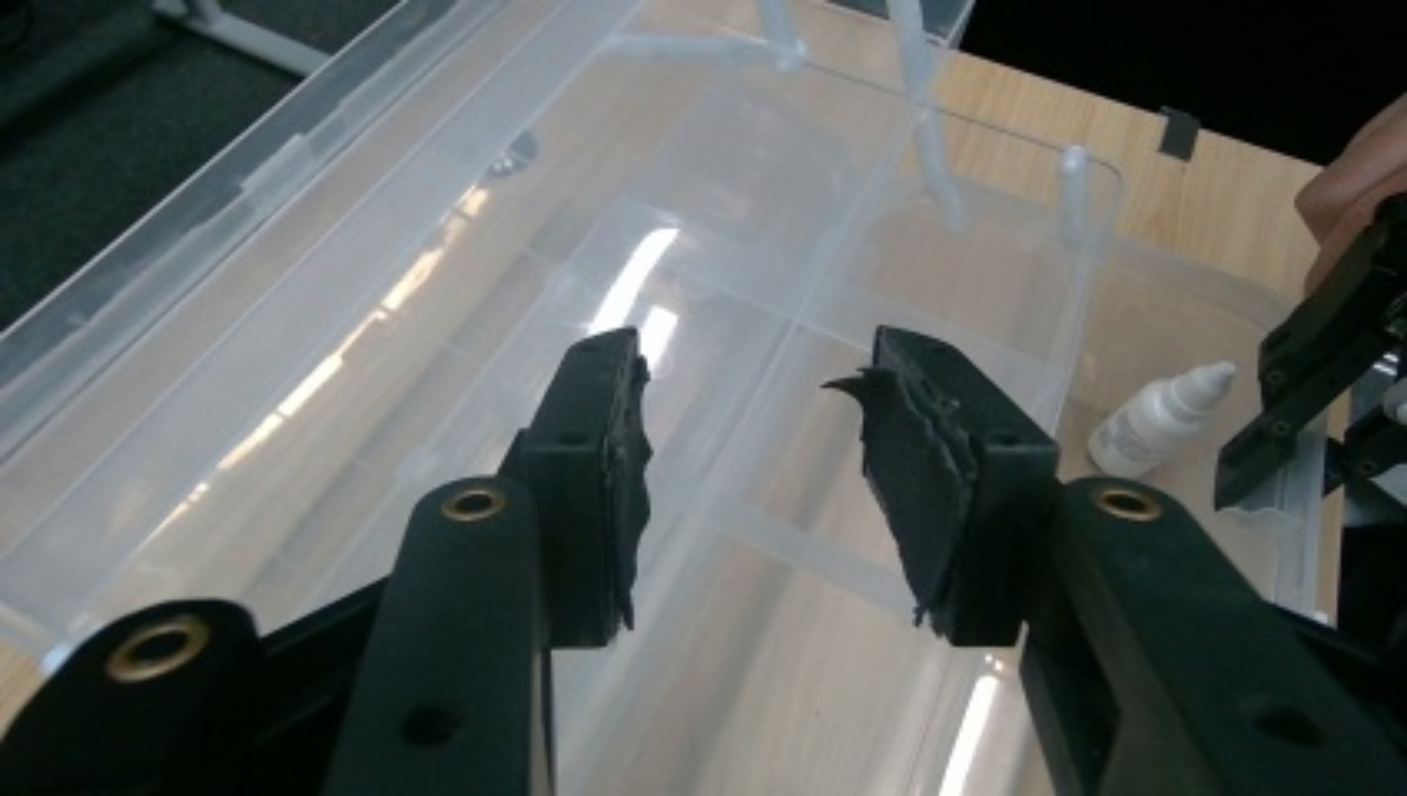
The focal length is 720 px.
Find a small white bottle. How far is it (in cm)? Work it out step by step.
Position in the image: (1166, 416)
Endpoints: (1143, 388), (1184, 441)
Span in the image = √((1184 − 1143)² + (441 − 388)²) = 67 px
Real span ≈ 2.8 cm
Distance = focal length × real span / span in the image = 720 × 2.8 / 67 = 30.1 cm
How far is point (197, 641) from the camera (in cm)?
5.9
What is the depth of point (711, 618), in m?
0.323
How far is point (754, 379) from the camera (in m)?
0.385
